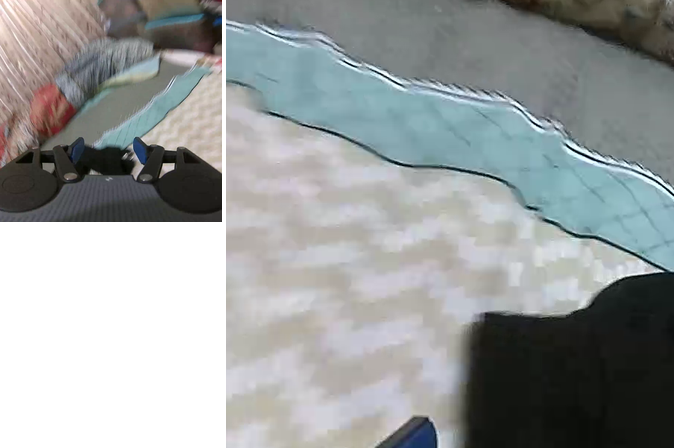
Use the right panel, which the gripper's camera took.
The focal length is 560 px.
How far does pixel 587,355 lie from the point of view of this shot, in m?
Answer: approx. 0.204 m
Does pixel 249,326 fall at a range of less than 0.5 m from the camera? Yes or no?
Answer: yes
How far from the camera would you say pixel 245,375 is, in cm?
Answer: approx. 19.7 cm
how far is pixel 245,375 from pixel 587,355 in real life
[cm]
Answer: approx. 13.2 cm
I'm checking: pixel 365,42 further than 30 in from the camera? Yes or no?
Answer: no
